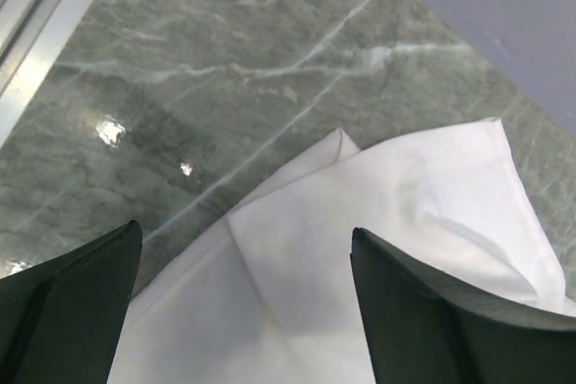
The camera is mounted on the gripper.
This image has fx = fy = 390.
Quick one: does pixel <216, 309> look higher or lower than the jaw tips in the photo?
Lower.
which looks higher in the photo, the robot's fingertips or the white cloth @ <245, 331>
The robot's fingertips.
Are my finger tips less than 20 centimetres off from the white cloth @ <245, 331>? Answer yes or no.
Yes.
